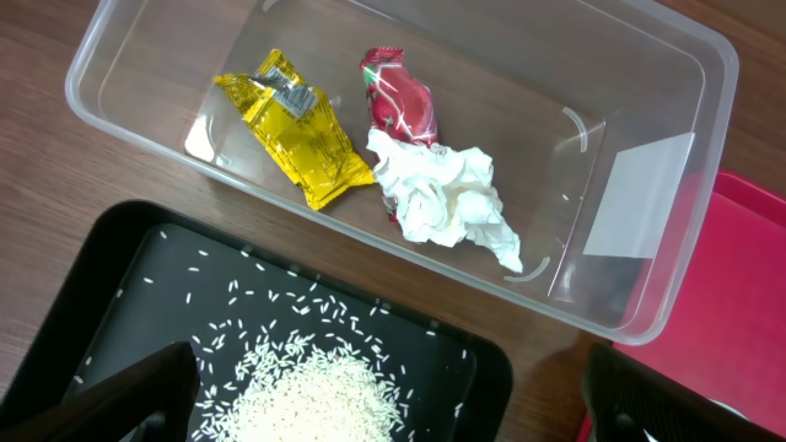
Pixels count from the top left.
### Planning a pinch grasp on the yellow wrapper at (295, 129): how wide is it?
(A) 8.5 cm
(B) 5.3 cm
(B) 5.3 cm

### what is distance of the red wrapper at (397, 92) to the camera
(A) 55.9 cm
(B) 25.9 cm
(B) 25.9 cm

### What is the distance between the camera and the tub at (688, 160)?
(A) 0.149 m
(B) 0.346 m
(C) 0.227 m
(C) 0.227 m

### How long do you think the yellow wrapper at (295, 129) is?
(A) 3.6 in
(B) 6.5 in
(A) 3.6 in

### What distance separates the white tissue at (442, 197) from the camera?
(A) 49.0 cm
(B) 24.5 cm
(B) 24.5 cm

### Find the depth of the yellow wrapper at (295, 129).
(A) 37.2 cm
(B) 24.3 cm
(B) 24.3 cm

